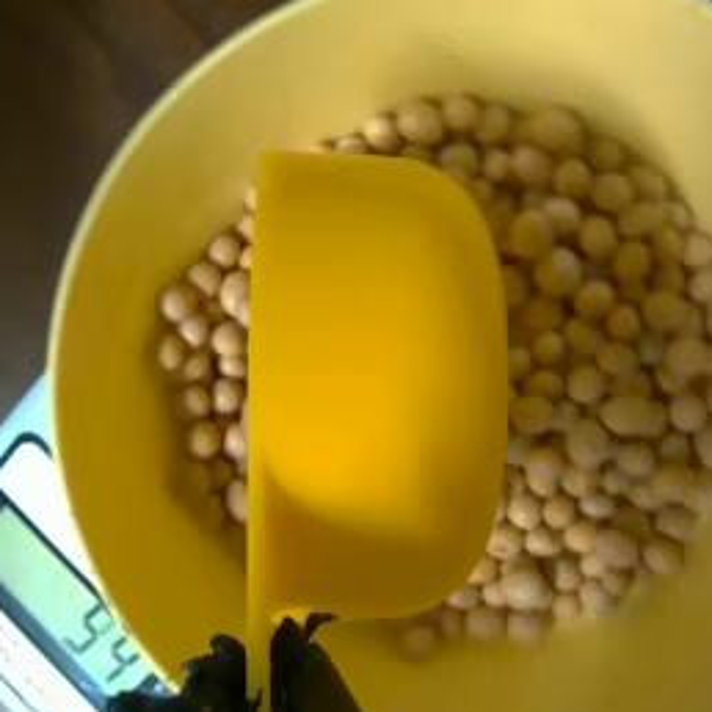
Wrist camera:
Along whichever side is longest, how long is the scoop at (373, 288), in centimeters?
5.4 cm
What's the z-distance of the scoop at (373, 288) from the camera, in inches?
3.9 in
